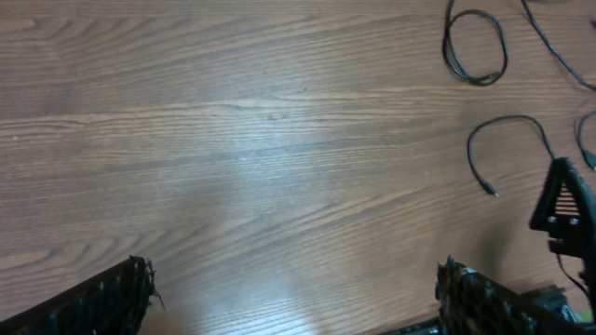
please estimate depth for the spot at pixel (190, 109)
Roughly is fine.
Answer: 0.41 m.
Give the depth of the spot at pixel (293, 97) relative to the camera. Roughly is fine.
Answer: 0.44 m.
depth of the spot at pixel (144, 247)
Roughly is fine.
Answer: 0.39 m.
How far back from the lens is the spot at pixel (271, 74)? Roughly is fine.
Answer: 0.44 m.
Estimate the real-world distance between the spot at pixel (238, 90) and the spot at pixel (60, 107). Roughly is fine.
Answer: 0.22 m.
